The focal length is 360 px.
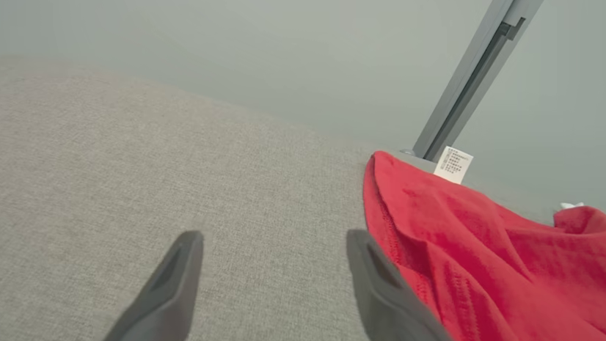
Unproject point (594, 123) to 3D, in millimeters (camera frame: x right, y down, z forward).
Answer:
(519, -83, 674)

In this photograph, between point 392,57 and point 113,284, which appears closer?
point 113,284

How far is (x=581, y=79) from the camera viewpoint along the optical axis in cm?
64.0

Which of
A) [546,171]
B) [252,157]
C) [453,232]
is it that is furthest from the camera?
[546,171]

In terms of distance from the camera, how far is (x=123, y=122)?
0.286 metres

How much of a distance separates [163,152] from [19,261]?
0.404 ft

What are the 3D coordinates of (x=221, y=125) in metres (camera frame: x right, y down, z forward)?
(-0.075, -0.041, 0.332)

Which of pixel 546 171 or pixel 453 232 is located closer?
pixel 453 232

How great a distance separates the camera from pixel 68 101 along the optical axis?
294 mm

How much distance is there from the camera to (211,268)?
18.4 centimetres

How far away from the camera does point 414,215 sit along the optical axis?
25.9 cm

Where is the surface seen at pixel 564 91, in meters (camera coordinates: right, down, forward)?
(0.446, -0.134, 0.652)

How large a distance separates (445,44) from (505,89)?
0.467 feet

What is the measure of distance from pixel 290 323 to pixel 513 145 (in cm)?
68.7

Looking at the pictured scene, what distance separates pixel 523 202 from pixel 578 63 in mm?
401

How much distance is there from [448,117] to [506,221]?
0.447 m

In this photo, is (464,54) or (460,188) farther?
(464,54)

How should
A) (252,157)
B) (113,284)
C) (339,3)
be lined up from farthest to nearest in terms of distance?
(339,3)
(252,157)
(113,284)

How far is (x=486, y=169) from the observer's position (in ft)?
2.430

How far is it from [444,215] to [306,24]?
1.519 feet

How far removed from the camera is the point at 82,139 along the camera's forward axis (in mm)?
250

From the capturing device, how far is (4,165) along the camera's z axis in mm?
209

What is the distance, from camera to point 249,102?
2.282 ft
